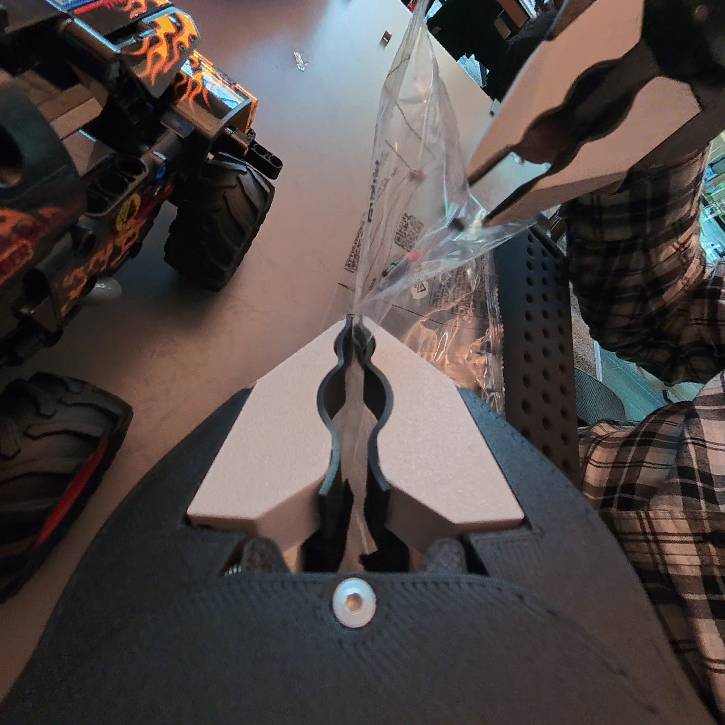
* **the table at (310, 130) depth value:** 0.26 m.
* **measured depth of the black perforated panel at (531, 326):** 0.29 m.
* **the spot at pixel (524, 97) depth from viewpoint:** 0.15 m.
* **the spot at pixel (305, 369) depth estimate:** 0.10 m.
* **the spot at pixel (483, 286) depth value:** 0.26 m.
